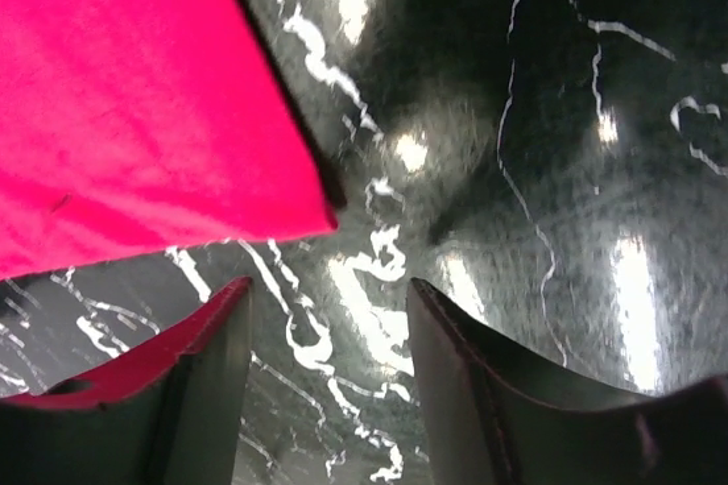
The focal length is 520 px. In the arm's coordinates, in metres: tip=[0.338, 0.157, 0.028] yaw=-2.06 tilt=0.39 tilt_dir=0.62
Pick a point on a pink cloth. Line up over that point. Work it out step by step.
Pink cloth: at (99, 114)
Going straight down, the gripper lands at: (351, 246)
Gap right in the picture: about -0.079 m
Gap up in the picture: about 0.037 m
Picture right, in the arm's axes = (cos(yaw), sin(yaw)) = (cos(-2.06), sin(-2.06)) = (-0.470, -0.883)
Picture up, in the arm's axes = (-sin(yaw), cos(yaw)) = (0.883, -0.470)
Move = gap right * picture right + gap up * picture up = -0.079 * (-0.470, -0.883) + 0.037 * (0.883, -0.470) = (0.070, 0.052) m
New position = tip + move = (0.338, 0.157) + (0.070, 0.052) = (0.408, 0.209) m
Length of the move = sqrt(0.070^2 + 0.052^2) = 0.087 m
Already lined up (within 0.02 m)? 0.087 >= 0.02, so no
